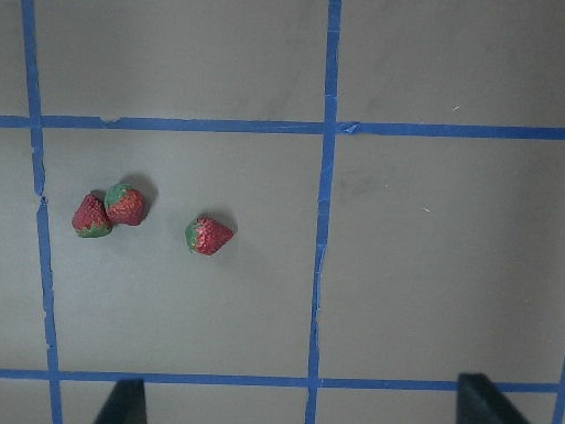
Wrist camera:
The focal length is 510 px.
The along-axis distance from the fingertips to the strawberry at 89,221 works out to 25.3cm.
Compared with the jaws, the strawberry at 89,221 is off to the left.
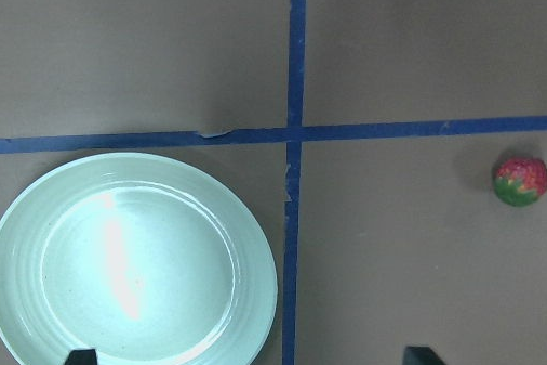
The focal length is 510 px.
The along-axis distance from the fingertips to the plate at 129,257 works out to 19.5cm.
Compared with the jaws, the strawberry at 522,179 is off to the right.
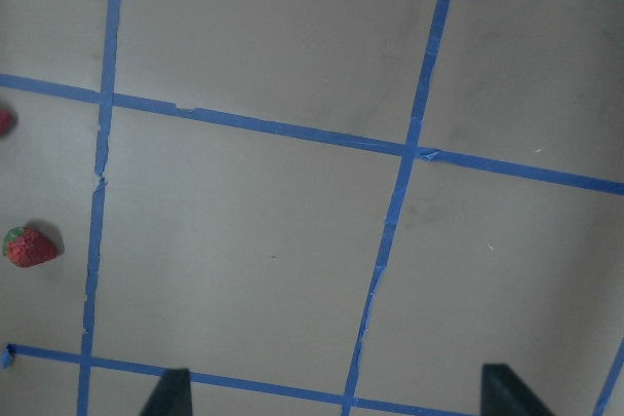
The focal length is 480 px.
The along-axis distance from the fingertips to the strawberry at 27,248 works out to 21.5cm.
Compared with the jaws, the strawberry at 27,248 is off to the left.
